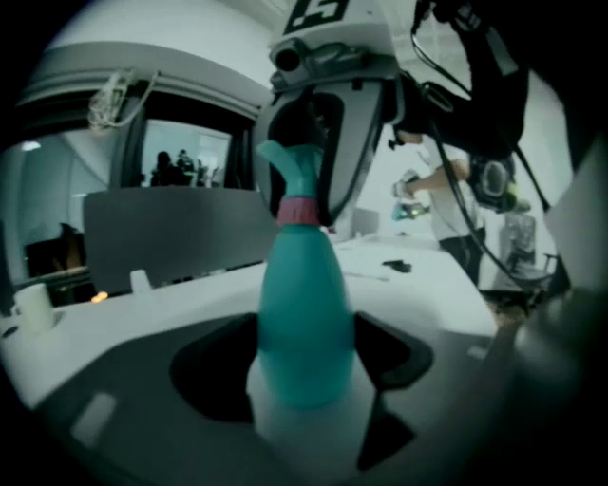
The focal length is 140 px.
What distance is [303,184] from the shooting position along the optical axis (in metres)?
0.074

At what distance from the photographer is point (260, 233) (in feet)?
1.554

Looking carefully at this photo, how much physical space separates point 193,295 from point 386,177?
194.8cm

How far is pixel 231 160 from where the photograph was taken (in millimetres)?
954

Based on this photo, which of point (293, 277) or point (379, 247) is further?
point (379, 247)

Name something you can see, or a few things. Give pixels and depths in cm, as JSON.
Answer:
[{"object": "teal spray bottle", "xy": [301, 322], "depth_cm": 6.4}, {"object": "pink collar", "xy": [295, 209], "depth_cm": 7.2}]

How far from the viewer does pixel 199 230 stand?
1.081 feet

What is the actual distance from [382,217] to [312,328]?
1.816 m

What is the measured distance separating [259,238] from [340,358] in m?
0.447

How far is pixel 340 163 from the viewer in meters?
0.062

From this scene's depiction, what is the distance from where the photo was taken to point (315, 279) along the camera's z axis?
6.8cm

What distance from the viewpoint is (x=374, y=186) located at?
5.230 ft

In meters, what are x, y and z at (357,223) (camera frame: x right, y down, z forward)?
(0.416, -0.158, 1.091)

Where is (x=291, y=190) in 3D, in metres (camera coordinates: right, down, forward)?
(-0.008, -0.029, 0.075)

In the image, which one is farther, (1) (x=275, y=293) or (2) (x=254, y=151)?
(2) (x=254, y=151)

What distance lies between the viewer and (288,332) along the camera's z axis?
64 mm

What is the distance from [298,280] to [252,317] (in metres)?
0.040
